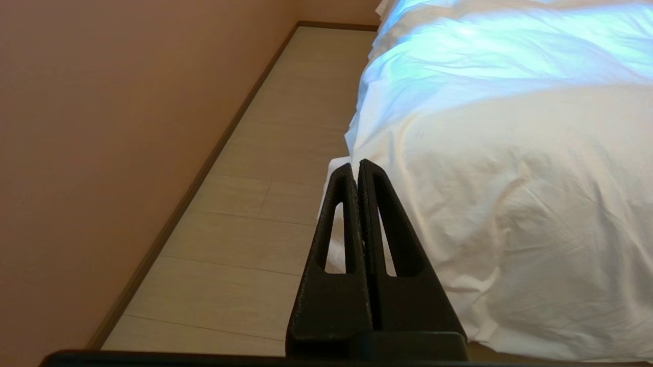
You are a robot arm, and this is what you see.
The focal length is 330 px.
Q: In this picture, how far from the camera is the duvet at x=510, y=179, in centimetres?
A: 52.6 cm
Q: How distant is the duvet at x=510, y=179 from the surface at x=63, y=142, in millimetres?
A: 838 mm
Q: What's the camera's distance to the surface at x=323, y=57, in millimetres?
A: 2075 mm
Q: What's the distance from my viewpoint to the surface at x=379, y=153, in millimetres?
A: 549 mm
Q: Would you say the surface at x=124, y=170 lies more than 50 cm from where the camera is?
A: yes
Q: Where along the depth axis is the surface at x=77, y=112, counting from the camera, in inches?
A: 27.1 in
